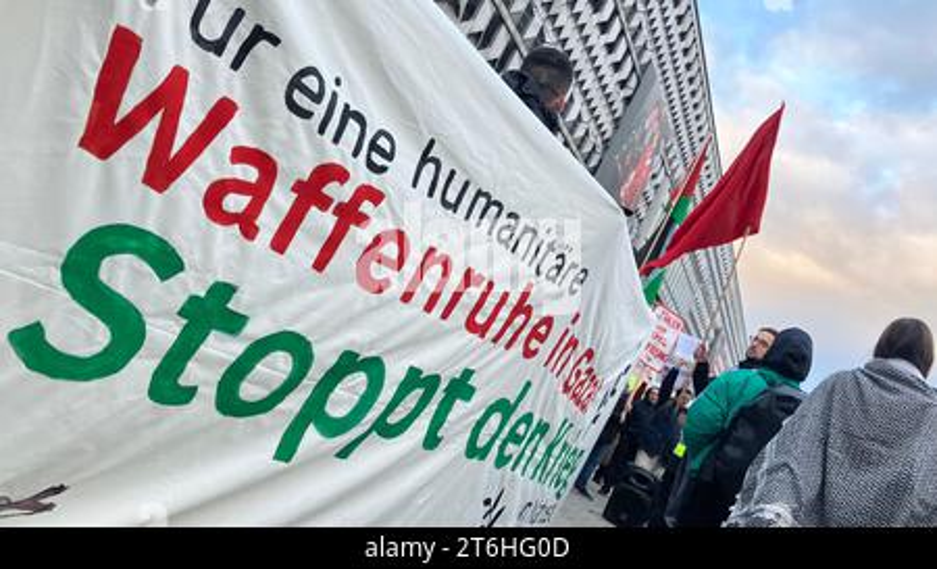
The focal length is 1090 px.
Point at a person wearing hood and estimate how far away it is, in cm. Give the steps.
Location: (723, 415)
Edges: (679, 524), (794, 328)
Apparent size = sqrt((794 - 679)^2 + (524 - 328)^2) = 227 px
Actual size ≈ 96.4 cm
Distance from the camera = focal length * actual size / apparent size = 1090 * 96.4 / 227 = 462.9 cm
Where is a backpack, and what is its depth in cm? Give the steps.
Location: (748, 438)
Edges: (713, 482), (788, 386)
Apparent size = sqrt((788 - 713)^2 + (482 - 386)^2) = 122 px
Actual size ≈ 49.7 cm
Distance from the camera = focal length * actual size / apparent size = 1090 * 49.7 / 122 = 444.0 cm
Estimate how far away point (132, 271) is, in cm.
257.0
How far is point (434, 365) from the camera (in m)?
3.215
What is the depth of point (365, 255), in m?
2.938
